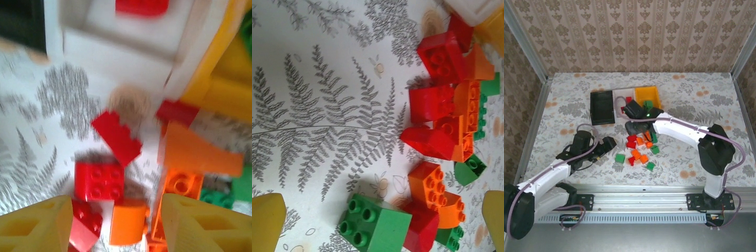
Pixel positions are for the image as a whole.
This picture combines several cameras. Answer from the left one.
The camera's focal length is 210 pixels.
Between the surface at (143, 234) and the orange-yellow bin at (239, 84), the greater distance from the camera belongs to the surface at (143, 234).
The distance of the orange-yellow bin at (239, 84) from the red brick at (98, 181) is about 0.139 m.
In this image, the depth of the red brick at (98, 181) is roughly 0.178 m.
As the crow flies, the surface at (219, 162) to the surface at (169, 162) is 0.040 m.
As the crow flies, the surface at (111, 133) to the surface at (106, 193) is 0.053 m.
